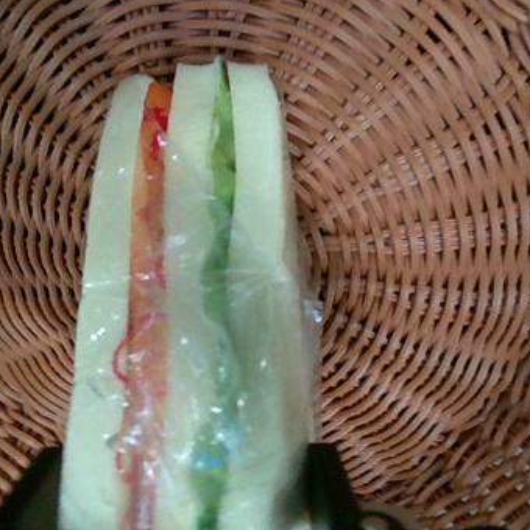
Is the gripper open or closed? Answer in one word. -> Open
Give the end-effector-frame move to the sandwich at pixel (187, 396), all three parts. Report lengths in inches. -> left: 0.2; up: 1.1; back: 0.9
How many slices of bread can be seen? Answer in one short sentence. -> There are three slices of bread.
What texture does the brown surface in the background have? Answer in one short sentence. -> It has a woven wicker texture.
